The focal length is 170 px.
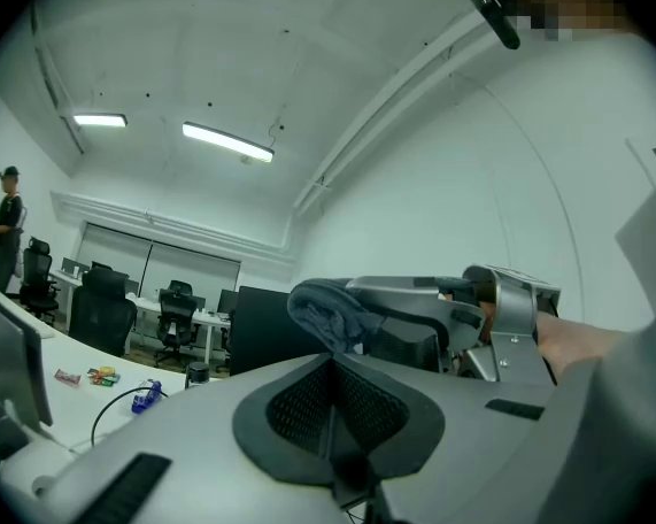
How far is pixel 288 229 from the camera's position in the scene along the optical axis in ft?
9.48

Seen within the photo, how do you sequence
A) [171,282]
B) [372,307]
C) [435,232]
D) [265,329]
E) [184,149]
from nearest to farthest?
1. [372,307]
2. [265,329]
3. [435,232]
4. [171,282]
5. [184,149]

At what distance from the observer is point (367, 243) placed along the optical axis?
1671 mm

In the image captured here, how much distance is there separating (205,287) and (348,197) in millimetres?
2898

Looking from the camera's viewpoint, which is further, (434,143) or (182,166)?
(182,166)

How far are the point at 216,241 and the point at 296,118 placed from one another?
7.517ft

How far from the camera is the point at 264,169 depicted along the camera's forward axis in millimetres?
2715

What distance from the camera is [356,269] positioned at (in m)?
1.71

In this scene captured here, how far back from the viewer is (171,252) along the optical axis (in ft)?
8.40

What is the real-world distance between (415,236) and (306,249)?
7.300 ft

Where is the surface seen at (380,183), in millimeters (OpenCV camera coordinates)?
(551, -831, 1699)

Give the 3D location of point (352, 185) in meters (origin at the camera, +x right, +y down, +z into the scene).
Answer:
(0.326, -1.044, 2.250)

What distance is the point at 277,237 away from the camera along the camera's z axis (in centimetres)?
309.4

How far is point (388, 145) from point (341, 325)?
7.294ft

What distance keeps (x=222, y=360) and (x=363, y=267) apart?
2.88m

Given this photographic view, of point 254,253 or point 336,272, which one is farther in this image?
point 254,253

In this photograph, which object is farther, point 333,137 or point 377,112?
point 333,137

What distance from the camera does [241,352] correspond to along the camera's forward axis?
368 mm

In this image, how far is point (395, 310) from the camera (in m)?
0.12

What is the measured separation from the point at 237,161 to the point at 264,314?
309.4 centimetres

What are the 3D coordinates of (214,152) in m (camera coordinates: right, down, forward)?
(-1.847, -1.811, 2.283)

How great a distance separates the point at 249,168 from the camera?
266.8cm

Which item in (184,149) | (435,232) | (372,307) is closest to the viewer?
(372,307)
